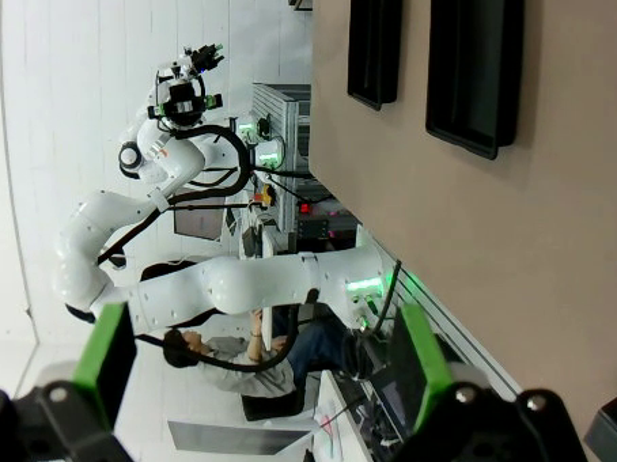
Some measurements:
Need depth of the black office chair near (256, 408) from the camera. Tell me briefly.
Estimated at 3.082 m.
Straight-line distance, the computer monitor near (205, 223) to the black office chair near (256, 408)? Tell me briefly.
Estimated: 1.337 m.
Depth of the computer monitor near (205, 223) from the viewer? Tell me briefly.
Close to 3.294 m.
